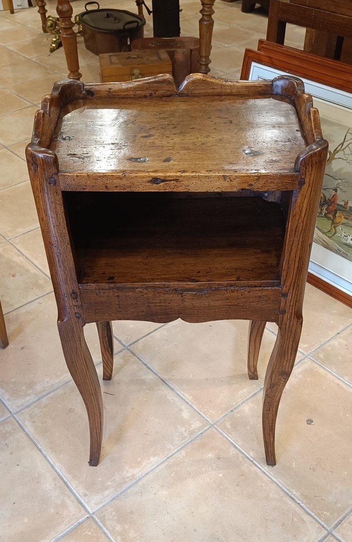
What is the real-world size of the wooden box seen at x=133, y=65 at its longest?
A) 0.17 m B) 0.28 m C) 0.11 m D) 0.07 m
B)
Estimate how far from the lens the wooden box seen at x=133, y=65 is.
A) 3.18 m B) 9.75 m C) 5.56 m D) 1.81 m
A)
